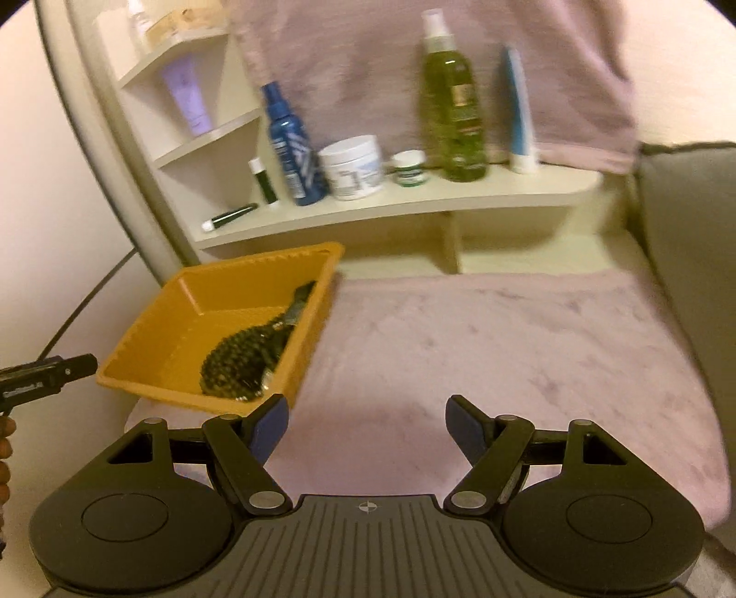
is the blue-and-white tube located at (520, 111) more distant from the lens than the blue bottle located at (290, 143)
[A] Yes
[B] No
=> [B]
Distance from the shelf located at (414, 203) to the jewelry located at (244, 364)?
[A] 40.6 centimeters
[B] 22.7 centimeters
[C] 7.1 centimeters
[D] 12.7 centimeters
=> [B]
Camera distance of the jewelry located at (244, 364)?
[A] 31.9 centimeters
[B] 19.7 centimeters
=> [A]
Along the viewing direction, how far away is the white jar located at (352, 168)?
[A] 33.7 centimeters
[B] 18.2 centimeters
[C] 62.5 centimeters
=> [A]
